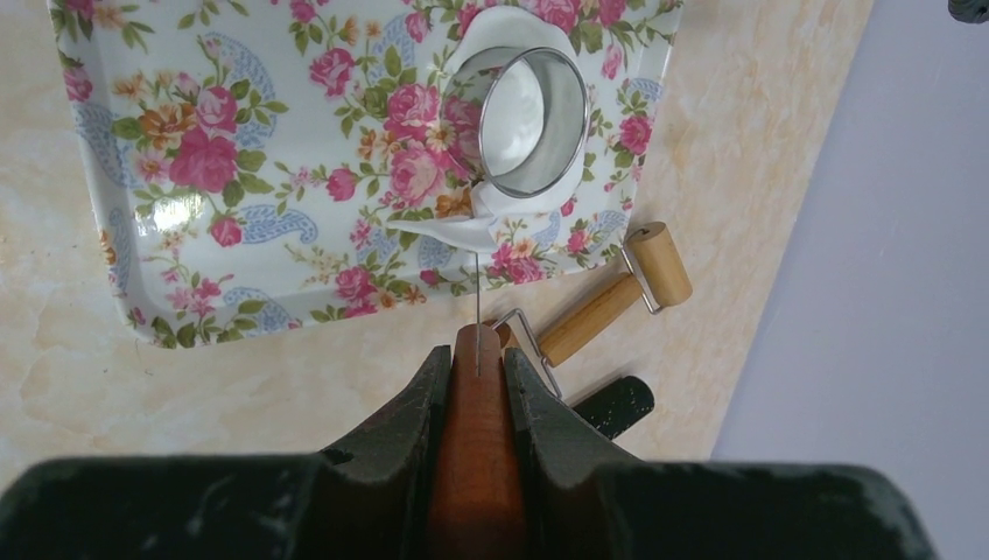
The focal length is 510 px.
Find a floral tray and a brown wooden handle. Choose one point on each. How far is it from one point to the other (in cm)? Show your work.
Floral tray: at (266, 142), depth ≈ 21.1 cm
Brown wooden handle: at (588, 320), depth ≈ 36.6 cm
Gap across the image ≈ 18.5 cm
Depth gap = 36.6 - 21.1 = 15.5 cm
Distance = √(gap across the image² + depth gap²) = √(18.5² + 15.5²) = 24.1 cm
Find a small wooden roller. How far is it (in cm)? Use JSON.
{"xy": [650, 245], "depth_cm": 37.0}
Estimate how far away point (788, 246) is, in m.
0.58
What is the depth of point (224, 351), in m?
0.24
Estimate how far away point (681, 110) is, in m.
0.36
